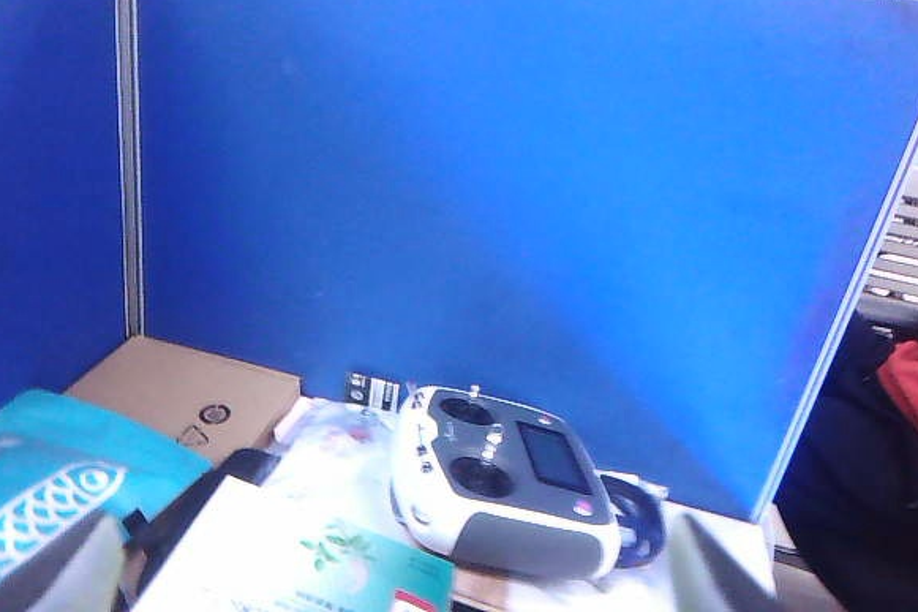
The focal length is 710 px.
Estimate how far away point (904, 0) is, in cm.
44.5
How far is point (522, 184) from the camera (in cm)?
54.6
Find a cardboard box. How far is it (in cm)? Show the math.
Pixel: (177, 391)
Edge pixels: (87, 373), (274, 425)
Size in the image = sqrt((274 - 87)^2 + (425 - 373)^2) = 194 px
True size ≈ 17.4 cm
Depth = focal length * true size / size in the image = 710 * 17.4 / 194 = 63.7 cm
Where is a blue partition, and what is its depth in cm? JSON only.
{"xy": [495, 170], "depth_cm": 54.7}
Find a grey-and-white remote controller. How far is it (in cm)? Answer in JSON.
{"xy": [501, 478], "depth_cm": 49.3}
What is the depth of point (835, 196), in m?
0.499
